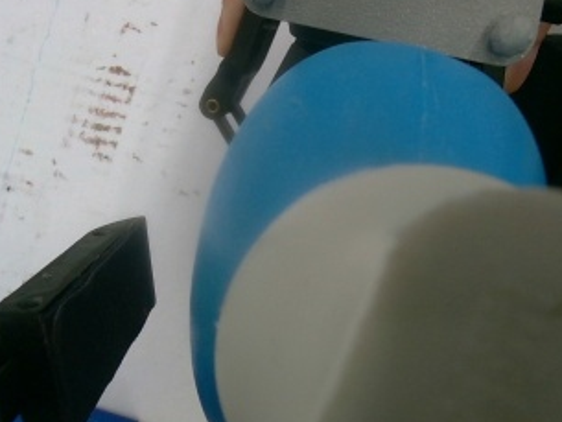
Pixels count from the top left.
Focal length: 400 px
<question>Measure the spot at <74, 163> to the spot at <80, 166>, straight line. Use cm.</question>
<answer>0.5 centimeters</answer>
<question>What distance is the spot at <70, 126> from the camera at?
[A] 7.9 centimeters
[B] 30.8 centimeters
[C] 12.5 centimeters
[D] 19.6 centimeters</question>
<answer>[B]</answer>
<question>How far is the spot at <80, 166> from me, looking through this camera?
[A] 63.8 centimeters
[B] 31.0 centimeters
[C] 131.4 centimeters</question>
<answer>[B]</answer>
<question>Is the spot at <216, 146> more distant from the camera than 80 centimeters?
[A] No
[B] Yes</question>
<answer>[A]</answer>
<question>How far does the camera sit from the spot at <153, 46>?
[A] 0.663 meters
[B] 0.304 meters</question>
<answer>[B]</answer>
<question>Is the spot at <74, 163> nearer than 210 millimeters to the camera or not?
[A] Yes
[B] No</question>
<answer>[B]</answer>
